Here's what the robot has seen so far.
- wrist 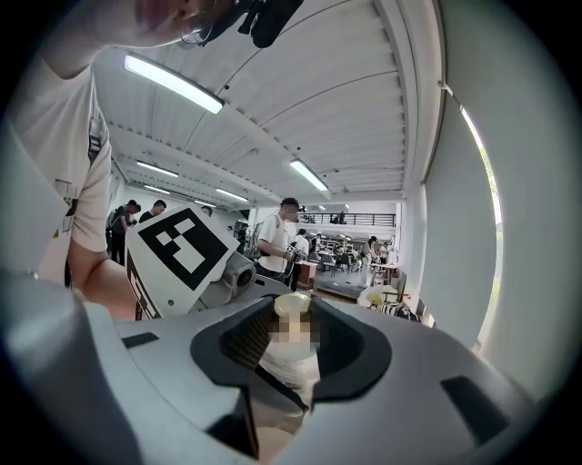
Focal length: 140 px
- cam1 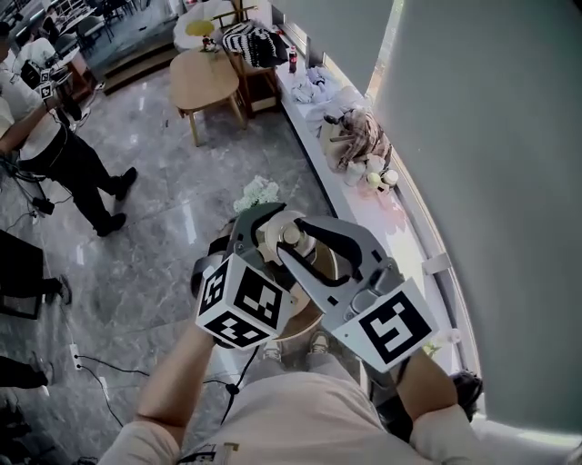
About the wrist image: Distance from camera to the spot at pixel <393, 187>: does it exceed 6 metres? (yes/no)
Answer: no
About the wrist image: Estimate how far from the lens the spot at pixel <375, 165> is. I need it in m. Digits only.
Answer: 2.21
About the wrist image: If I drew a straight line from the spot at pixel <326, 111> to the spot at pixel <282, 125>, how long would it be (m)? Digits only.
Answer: 0.66
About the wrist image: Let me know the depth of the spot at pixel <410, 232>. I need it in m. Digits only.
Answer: 2.06
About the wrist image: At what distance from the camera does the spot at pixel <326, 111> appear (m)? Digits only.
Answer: 1.36
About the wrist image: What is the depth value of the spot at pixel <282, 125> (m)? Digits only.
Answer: 1.70
